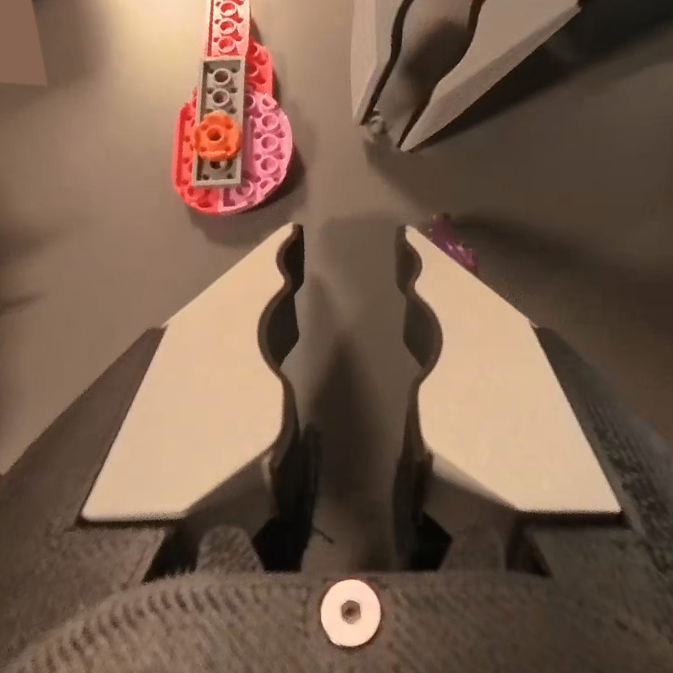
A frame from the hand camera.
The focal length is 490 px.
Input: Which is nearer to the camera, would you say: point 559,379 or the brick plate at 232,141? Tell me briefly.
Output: Going with point 559,379.
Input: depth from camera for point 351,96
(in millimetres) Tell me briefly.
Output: It's about 169 mm away.
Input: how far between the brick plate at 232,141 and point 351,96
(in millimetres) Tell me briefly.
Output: My estimate is 49 mm.
